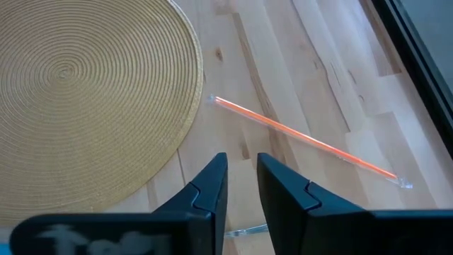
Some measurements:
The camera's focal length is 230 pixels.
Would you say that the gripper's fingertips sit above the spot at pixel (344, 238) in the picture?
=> Yes.
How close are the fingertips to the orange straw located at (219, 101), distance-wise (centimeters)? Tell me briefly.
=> I'd put it at 20.7 cm.
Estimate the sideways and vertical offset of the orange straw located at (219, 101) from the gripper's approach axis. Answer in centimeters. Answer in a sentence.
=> The gripper should go 1.9 cm to the left and 2.2 cm down.
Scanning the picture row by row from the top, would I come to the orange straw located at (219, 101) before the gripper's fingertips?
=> Yes.
